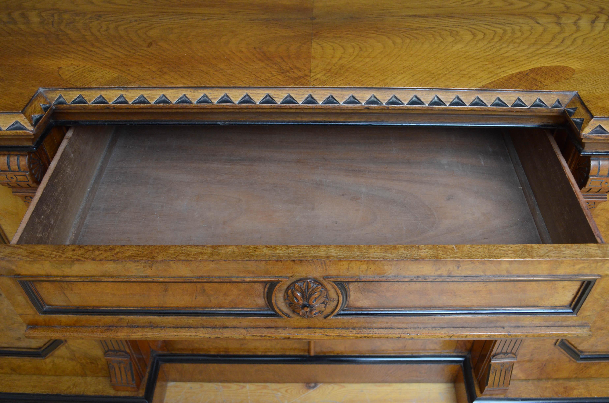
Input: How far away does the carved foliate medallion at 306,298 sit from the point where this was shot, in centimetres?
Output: about 86.1 centimetres
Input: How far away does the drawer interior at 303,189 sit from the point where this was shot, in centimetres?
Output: about 109.8 centimetres
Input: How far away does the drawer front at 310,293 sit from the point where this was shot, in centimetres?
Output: about 85.8 centimetres
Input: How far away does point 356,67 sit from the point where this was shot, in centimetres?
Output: about 94.7 centimetres
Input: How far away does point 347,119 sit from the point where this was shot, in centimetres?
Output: about 94.3 centimetres
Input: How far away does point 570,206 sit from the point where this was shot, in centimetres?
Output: about 94.2 centimetres
